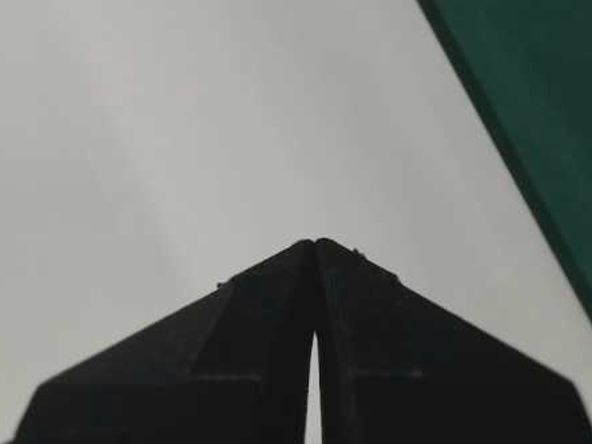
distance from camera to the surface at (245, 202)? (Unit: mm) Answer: Close to 311 mm.
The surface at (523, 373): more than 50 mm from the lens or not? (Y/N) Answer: Y.
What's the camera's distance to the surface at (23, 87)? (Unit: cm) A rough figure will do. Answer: Roughly 32 cm.
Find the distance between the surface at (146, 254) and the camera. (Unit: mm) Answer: Roughly 308 mm from the viewpoint.
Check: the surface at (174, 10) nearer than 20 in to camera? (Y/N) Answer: Y.
